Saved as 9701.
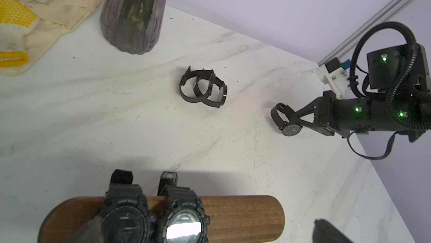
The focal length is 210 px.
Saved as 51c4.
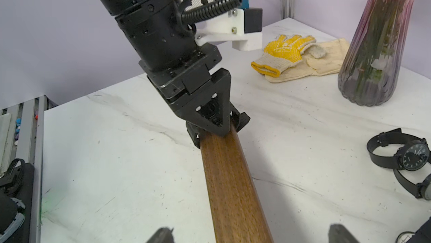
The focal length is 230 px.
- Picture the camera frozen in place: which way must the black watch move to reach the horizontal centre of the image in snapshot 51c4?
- Left.
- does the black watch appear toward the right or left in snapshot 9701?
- Left.
